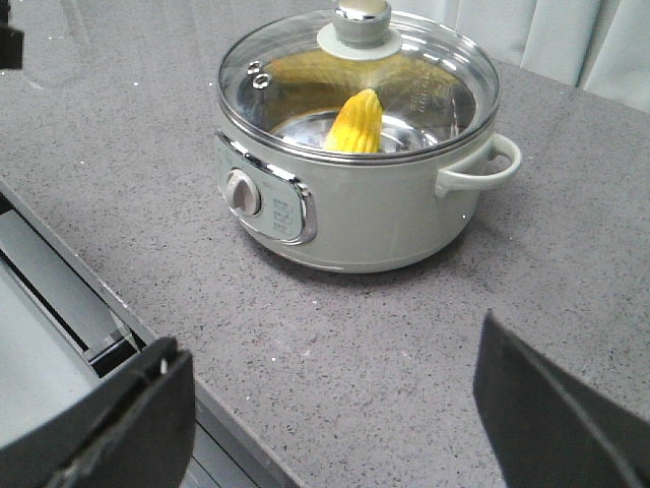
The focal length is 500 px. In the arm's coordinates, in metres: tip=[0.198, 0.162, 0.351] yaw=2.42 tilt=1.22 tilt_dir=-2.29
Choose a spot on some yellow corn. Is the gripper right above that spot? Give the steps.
Yellow corn: at (355, 131)
Going straight down, the gripper lands: below the image
Error right in the image ≈ 0.025 m
Error up in the image ≈ 0.334 m
Image right, in the arm's axes = (cos(yaw), sin(yaw)) = (cos(2.42), sin(2.42)) = (-0.751, 0.661)
Image up, in the arm's axes = (-sin(yaw), cos(yaw)) = (-0.661, -0.751)
Move = error right × image right + error up × image up = 0.025 × (-0.751, 0.661) + 0.334 × (-0.661, -0.751) = (-0.240, -0.234) m
New position = tip + move = (0.198, 0.162) + (-0.240, -0.234) = (-0.042, -0.072) m
Distance to move = √((-0.240)² + (-0.234)²) = 0.335 m
Lined up (within 0.02 m)? 0.335 ≥ 0.02, so no
